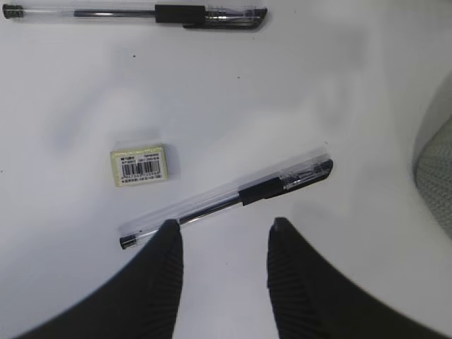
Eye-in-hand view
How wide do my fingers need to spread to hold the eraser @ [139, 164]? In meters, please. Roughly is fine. 0.02 m
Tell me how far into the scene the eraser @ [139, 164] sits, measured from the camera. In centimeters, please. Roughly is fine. 21 cm
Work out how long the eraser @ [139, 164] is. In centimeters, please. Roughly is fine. 3 cm
